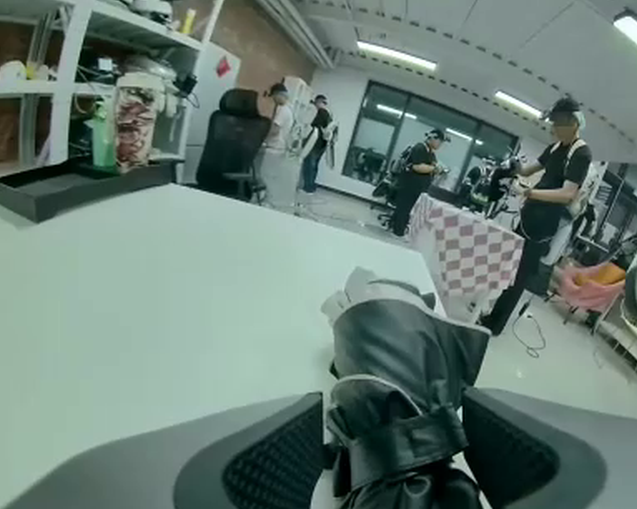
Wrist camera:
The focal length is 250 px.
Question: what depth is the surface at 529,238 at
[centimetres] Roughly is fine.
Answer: 135 centimetres.

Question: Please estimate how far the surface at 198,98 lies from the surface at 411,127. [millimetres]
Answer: 4254 millimetres.

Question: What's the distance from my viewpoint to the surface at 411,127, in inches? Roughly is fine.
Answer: 186 inches.

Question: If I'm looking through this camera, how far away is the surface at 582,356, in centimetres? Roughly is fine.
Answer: 145 centimetres.

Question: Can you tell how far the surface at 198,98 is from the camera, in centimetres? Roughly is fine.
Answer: 190 centimetres.

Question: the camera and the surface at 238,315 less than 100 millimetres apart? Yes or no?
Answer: No.

